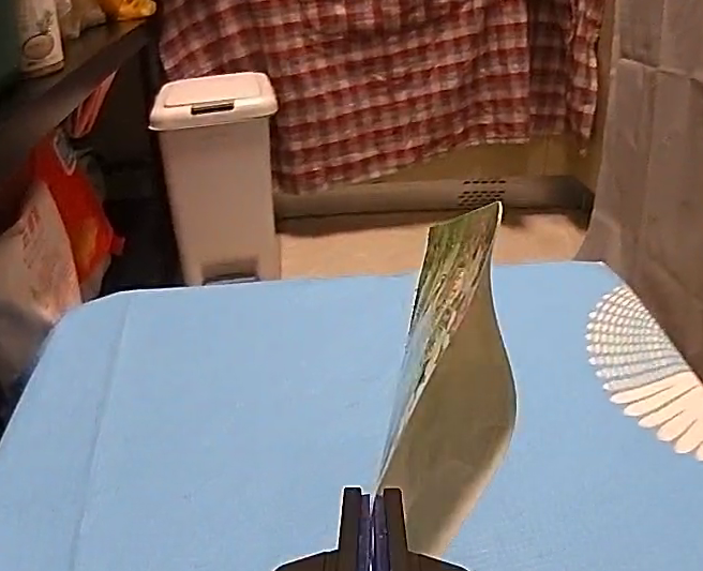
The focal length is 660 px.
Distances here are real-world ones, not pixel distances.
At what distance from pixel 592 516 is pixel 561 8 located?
1.06m

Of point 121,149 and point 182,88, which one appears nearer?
point 182,88

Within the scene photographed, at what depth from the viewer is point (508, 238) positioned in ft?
4.31

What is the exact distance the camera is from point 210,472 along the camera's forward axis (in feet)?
1.16

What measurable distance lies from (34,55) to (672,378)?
2.170ft

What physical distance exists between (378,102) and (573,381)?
0.88m

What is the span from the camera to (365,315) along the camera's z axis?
494mm

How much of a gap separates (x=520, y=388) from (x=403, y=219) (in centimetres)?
98.8

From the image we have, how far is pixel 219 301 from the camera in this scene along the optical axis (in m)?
0.51

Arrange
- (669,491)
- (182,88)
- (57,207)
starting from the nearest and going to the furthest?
(669,491) → (57,207) → (182,88)

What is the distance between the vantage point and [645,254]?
3.313 feet

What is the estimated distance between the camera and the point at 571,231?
52.35 inches

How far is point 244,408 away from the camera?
1.328 feet

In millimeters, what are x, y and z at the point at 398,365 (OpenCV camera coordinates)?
(31, 54, 439)

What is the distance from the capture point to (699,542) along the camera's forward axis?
0.29 meters

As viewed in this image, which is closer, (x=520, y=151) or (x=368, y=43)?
(x=368, y=43)

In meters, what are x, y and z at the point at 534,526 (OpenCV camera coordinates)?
(0.095, 0.124, 0.316)

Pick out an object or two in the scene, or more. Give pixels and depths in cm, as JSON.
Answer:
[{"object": "pouch", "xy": [454, 385], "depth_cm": 13.5}, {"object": "tabletop", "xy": [181, 460], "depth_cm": 36.4}]
